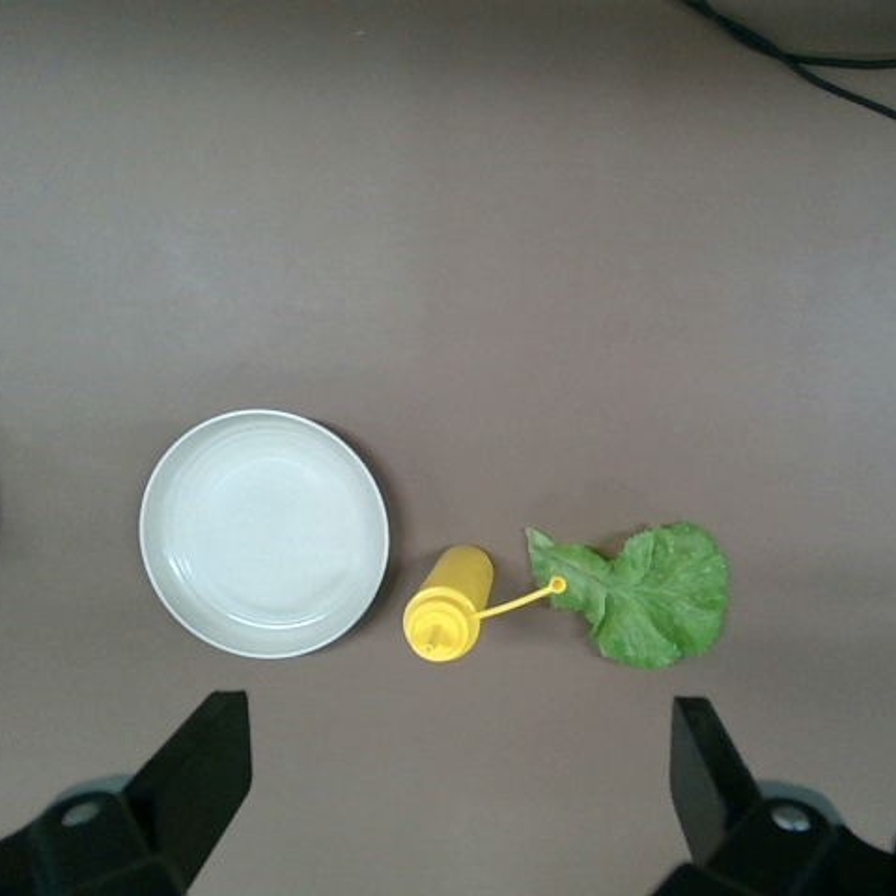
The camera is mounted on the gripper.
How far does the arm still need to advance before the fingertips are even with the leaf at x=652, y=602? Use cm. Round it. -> approx. 39 centimeters
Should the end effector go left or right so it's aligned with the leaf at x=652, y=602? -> right
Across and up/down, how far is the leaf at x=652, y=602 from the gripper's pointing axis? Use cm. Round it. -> 12 centimeters right, 11 centimeters down
